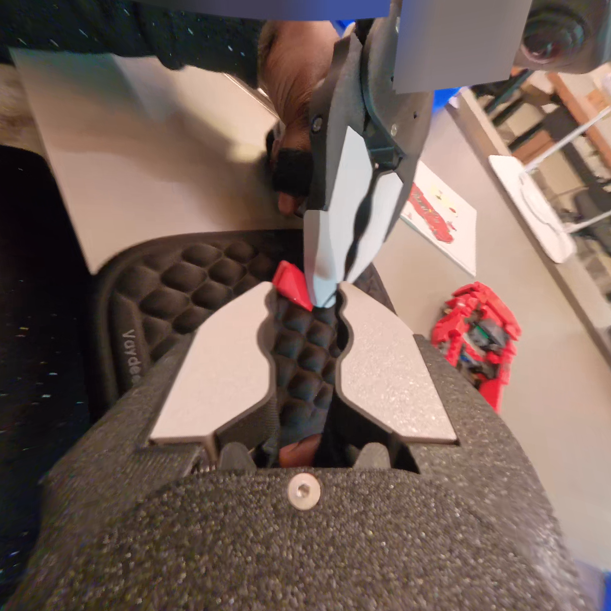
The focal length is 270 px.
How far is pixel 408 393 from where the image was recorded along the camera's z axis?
73 millimetres

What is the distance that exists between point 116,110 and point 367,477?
232 mm

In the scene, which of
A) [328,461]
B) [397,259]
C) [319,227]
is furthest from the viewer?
[397,259]

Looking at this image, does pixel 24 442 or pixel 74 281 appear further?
pixel 74 281

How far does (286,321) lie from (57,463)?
0.118 meters

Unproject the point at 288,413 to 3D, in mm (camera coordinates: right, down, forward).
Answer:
(-8, 53, 134)

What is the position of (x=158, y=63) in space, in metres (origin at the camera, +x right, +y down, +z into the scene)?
(-0.106, -0.176, 0.199)

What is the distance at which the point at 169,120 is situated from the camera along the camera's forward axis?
0.610 feet

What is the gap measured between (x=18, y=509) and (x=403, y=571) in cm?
16.7

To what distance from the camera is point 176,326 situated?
12.5 cm

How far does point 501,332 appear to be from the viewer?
0.761ft

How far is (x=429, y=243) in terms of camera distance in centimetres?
29.1

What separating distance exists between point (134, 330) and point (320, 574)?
4.30 inches

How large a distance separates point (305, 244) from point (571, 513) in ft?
1.097

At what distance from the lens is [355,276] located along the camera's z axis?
0.164m

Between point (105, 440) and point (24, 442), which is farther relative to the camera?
point (24, 442)

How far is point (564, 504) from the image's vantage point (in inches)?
9.41

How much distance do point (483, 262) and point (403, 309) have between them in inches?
7.05

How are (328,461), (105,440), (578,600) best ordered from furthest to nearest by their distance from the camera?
(328,461) → (105,440) → (578,600)

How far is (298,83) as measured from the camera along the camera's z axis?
14.3 centimetres

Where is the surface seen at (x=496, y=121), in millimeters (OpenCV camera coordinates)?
(1193, -1143, 1669)

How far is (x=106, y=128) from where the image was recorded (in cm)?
16.2

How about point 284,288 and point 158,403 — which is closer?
point 158,403
